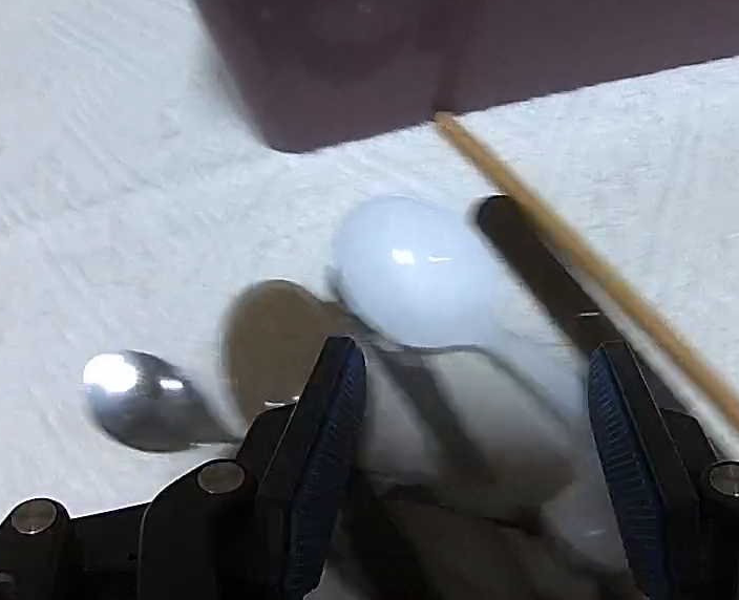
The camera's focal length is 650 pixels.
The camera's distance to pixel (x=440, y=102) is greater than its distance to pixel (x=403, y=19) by one inch.
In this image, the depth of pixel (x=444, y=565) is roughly five inches.
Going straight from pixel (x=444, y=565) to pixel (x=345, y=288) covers three inches.
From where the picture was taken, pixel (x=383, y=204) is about six inches away.
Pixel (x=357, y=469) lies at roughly six inches from the camera.
